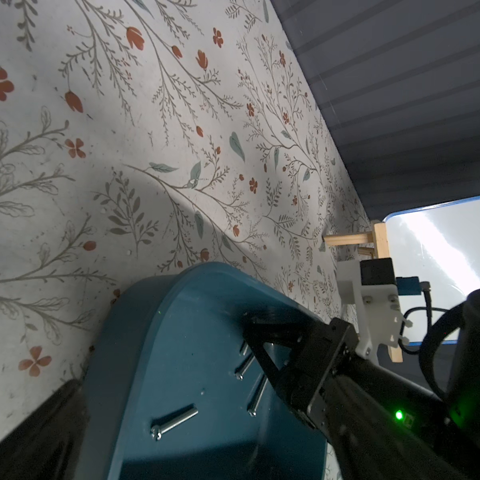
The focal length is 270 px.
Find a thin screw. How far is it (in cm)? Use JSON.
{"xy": [157, 429], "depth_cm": 18.5}
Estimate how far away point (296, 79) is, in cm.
39.6
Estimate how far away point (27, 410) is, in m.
0.137
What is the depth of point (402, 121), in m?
0.482
